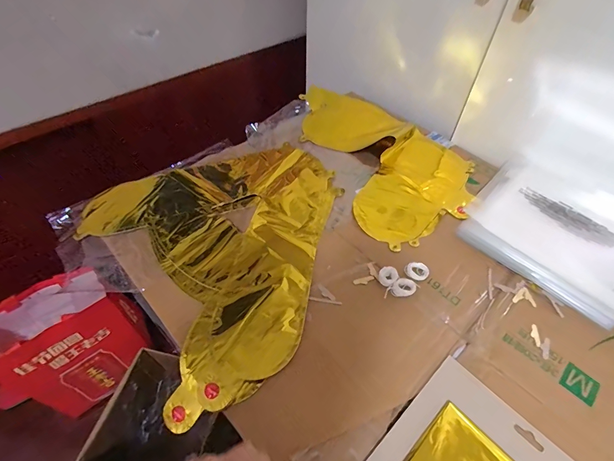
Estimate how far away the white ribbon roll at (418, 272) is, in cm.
43.9
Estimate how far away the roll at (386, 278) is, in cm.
43.0
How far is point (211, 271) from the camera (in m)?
0.472
